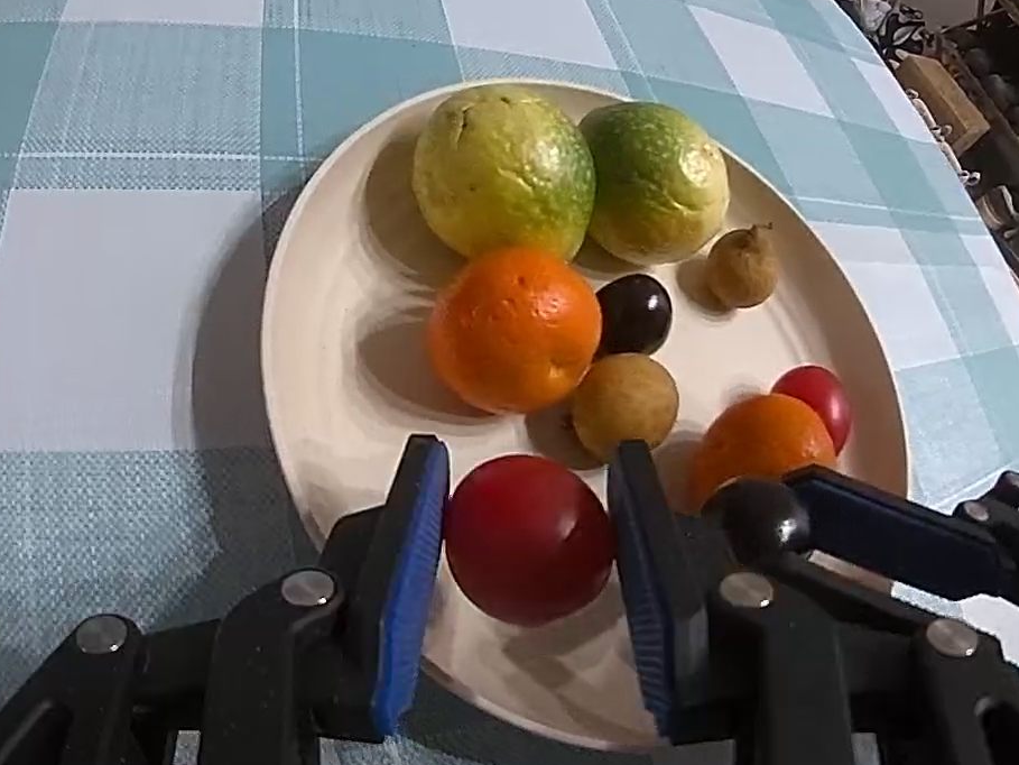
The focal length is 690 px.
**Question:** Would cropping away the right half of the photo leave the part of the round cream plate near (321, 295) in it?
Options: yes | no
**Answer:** yes

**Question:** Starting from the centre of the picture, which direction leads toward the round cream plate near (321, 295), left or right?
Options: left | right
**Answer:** left

